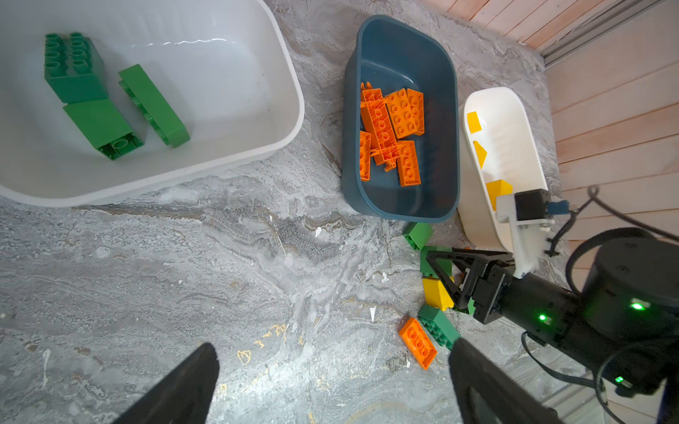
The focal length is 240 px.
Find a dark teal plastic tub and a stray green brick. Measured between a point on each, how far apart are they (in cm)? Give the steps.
Dark teal plastic tub: pixel (397, 59), depth ~ 36.1 cm
Stray green brick: pixel (138, 84), depth ~ 21.7 cm
Gap in the image plane ~ 29.8 cm
Depth gap = 36.1 - 21.7 = 14.4 cm
Distance = sqrt(gap in the image plane**2 + depth gap**2) = sqrt(29.8**2 + 14.4**2) = 33.1 cm
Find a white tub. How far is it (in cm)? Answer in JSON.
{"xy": [208, 47], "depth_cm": 27.3}
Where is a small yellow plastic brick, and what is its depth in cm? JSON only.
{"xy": [498, 187], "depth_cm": 41.7}
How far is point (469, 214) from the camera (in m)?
0.39
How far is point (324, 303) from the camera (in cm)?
30.5
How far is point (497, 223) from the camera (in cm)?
35.8
